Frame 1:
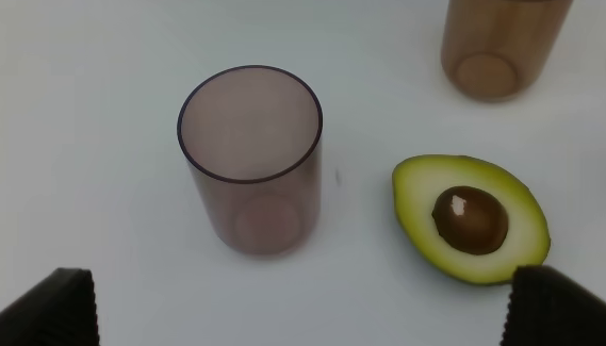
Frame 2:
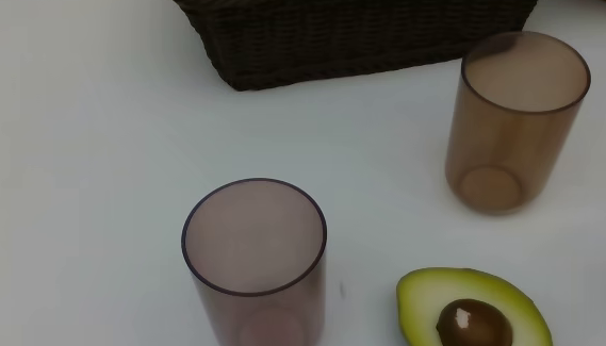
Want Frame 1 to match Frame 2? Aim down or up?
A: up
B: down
A
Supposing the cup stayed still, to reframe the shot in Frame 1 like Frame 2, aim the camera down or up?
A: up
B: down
A
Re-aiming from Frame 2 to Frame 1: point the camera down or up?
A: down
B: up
A
